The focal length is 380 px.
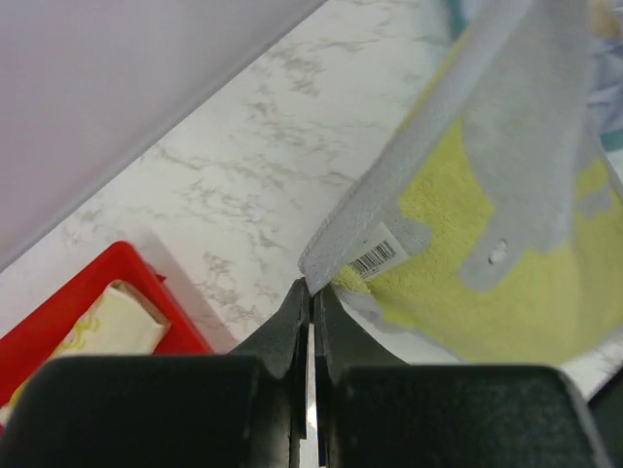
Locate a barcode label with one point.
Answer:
(375,255)

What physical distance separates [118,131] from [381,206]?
0.613 metres

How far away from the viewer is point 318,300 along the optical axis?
0.373 feet

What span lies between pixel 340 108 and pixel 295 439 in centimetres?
60.4

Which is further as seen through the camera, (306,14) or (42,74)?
(306,14)

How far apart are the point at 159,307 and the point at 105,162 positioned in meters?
0.282

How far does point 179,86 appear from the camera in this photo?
0.629m

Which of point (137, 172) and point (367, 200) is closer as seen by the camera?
point (367, 200)

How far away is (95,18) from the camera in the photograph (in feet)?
1.552

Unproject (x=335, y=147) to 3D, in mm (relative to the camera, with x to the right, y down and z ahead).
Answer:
(28, -137, 600)

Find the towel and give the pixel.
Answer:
(505,244)

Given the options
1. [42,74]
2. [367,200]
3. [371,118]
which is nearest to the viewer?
[367,200]

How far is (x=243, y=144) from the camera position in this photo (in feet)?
2.056

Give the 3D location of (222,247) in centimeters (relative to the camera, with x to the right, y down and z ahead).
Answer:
(-14.4, 1.8, 58.1)

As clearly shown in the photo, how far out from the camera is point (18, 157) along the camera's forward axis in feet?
1.739

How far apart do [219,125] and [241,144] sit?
0.059m

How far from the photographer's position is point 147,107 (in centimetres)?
61.5

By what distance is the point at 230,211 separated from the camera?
1.957 feet

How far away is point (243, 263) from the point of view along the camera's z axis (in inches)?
22.41
